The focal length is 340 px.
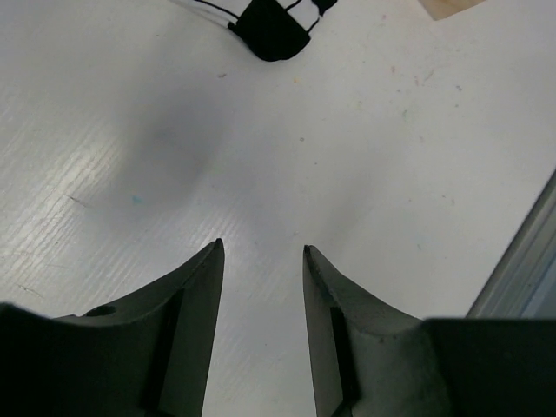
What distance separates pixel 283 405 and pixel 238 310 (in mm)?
108

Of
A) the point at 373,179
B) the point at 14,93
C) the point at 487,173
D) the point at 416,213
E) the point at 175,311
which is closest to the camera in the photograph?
the point at 175,311

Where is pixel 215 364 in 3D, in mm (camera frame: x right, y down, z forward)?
(-49, 123, 271)

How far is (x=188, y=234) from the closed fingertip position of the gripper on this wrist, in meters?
0.111

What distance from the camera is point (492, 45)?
325 mm

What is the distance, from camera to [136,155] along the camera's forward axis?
0.730ft

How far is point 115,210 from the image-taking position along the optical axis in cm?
22.3

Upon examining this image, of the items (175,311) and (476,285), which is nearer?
(175,311)

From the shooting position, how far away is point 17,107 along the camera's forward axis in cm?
19.4

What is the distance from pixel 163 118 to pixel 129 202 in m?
0.060

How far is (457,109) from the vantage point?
1.056ft

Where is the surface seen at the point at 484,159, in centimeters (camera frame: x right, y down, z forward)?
(21.4, -5.3, 34.7)

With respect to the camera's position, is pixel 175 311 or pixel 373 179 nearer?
pixel 175 311

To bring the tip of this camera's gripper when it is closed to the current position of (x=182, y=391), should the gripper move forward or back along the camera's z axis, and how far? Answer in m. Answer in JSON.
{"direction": "back", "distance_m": 0.061}

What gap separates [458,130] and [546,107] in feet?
0.443

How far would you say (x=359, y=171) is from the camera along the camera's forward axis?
291mm

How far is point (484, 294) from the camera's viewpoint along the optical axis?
0.385m

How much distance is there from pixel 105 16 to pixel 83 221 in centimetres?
12.6

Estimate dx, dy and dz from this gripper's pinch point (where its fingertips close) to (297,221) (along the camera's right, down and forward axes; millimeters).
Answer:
(23, -9, 128)

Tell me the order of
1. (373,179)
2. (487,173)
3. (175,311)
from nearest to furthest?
1. (175,311)
2. (373,179)
3. (487,173)

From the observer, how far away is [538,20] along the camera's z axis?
342 millimetres

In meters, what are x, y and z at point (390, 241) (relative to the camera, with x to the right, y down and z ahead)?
(0.107, 0.028, 0.319)

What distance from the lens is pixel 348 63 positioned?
0.270 meters

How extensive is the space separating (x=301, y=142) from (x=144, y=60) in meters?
0.123

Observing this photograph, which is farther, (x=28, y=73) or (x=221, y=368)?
(x=221, y=368)

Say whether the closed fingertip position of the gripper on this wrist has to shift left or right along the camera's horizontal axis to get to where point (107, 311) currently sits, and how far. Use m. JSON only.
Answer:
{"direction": "left", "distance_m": 0.031}

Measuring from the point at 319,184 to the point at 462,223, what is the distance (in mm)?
178
